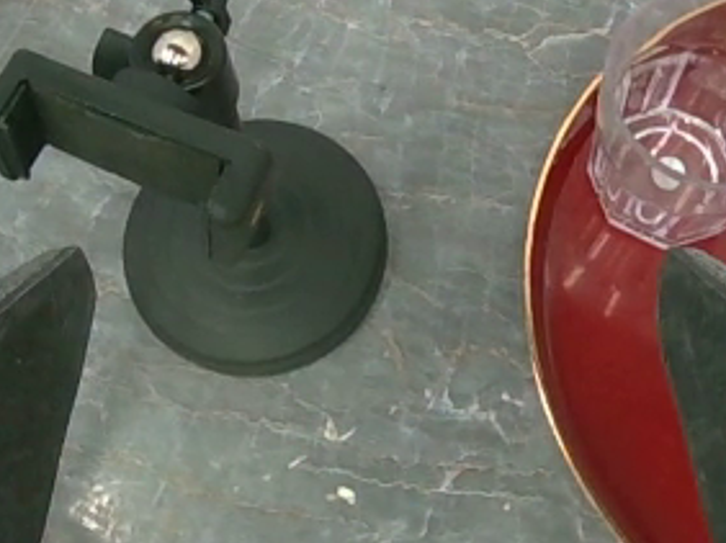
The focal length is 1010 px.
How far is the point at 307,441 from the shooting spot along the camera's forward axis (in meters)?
0.42

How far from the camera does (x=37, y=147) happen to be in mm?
271

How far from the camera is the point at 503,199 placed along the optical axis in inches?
17.45

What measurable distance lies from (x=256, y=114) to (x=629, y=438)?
0.700 feet

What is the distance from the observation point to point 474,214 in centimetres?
44.2

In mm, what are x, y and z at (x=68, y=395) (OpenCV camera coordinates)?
(-41, 17, 144)

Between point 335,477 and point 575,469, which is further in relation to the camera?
point 335,477

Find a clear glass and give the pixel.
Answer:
(709, 114)

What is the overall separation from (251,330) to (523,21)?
195 mm

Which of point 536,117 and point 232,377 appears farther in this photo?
point 536,117

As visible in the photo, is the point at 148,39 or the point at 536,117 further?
the point at 536,117

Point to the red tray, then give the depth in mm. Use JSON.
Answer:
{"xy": [595, 294], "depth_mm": 425}

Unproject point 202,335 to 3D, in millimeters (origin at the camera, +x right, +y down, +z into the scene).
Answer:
(-65, 25, 417)

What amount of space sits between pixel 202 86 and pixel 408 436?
7.69 inches

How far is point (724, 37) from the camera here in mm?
392

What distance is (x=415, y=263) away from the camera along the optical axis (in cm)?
43.6

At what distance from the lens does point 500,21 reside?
469mm

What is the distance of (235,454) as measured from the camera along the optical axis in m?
0.42

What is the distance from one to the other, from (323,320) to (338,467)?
58 millimetres
